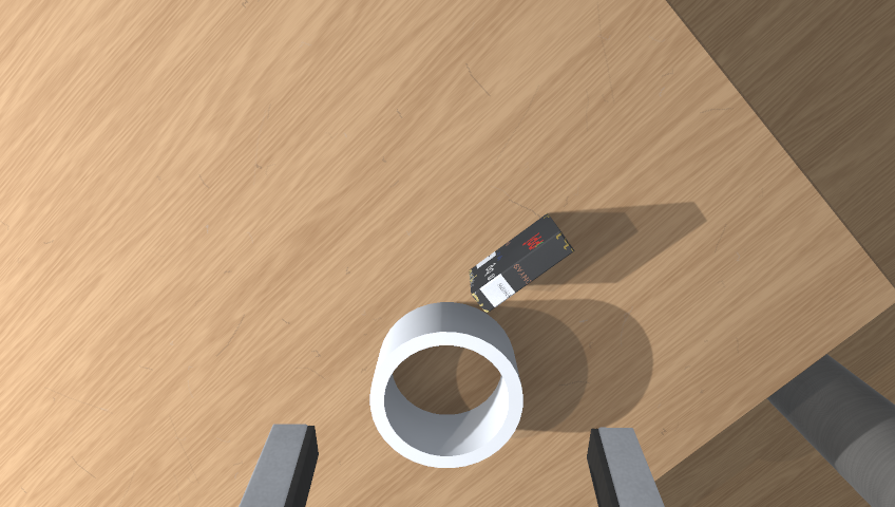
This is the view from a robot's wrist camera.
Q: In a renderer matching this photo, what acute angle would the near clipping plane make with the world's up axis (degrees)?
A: 73
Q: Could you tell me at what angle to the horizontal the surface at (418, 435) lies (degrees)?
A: 90
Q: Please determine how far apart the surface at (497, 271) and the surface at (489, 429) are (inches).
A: 4
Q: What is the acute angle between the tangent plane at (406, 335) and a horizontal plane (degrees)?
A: 90
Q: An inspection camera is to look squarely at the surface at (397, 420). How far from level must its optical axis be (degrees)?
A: 0
